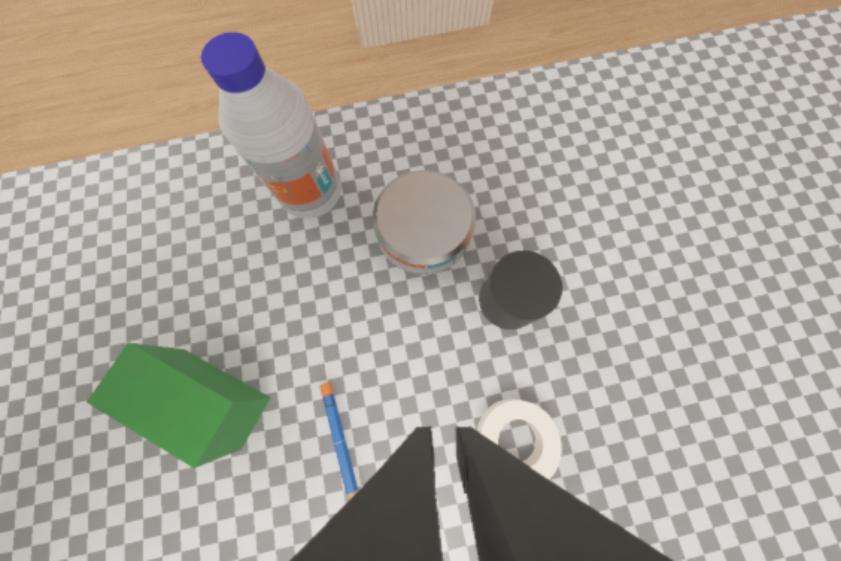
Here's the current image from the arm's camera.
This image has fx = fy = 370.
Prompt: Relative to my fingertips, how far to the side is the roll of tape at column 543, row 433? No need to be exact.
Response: 0.08m to the right or so.

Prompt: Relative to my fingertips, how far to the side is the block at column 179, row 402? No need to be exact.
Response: 0.16m to the left or so.

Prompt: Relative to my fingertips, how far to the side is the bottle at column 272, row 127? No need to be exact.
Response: 0.10m to the left or so.

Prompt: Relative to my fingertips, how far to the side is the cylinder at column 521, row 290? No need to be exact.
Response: 0.06m to the right or so.

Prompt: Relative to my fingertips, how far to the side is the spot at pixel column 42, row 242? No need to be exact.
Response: 0.35m to the left or so.

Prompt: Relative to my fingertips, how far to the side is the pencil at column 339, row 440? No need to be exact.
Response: 0.07m to the left or so.

